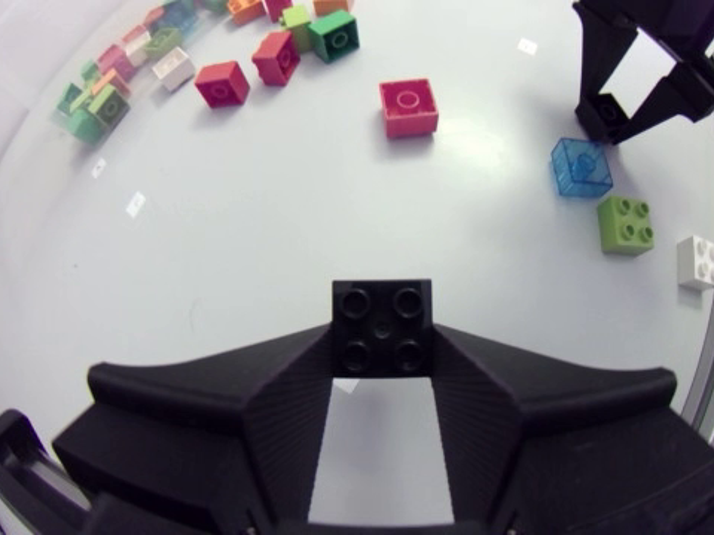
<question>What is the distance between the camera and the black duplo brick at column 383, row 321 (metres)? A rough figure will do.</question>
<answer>0.11 metres</answer>
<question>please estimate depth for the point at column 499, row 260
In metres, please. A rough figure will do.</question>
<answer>0.17 metres</answer>
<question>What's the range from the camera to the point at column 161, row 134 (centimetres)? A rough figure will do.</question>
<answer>23 centimetres</answer>
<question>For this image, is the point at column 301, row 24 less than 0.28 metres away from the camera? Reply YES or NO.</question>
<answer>YES</answer>
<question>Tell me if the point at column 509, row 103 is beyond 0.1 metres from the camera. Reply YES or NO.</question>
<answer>YES</answer>
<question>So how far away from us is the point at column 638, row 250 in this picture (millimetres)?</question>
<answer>151 millimetres</answer>
